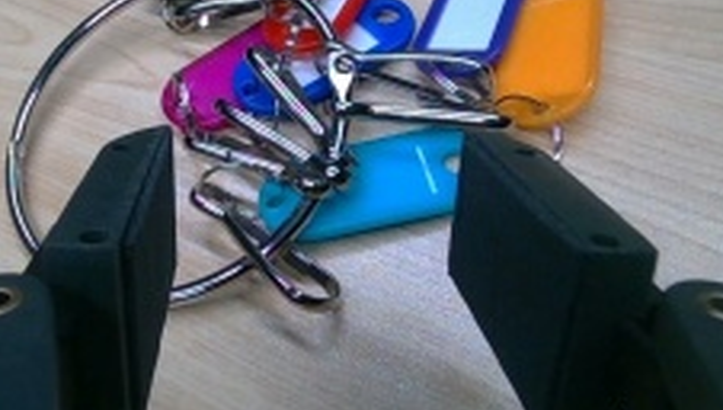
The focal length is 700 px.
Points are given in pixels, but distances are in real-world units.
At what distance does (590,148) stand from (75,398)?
116mm

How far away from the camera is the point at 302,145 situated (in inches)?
6.00

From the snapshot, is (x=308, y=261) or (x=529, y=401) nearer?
(x=529, y=401)

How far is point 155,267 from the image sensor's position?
0.084 meters

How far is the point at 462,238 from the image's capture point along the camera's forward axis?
103 millimetres

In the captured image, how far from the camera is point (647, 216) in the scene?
0.467 feet

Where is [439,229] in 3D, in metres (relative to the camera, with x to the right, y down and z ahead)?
(0.015, 0.005, 0.145)

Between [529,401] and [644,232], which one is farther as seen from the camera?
[644,232]

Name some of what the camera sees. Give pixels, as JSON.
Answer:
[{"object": "key ring", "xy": [334, 49]}]

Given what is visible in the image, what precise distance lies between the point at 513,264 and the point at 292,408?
5.9cm

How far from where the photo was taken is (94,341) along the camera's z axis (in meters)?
0.071

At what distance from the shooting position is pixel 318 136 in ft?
0.472

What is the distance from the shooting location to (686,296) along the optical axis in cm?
7.4

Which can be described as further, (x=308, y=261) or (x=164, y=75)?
(x=164, y=75)

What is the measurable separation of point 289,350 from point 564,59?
83mm

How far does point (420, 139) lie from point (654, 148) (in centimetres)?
4.6

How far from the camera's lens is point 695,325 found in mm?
70

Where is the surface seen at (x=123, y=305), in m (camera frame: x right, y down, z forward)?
(-0.025, 0.011, 0.071)
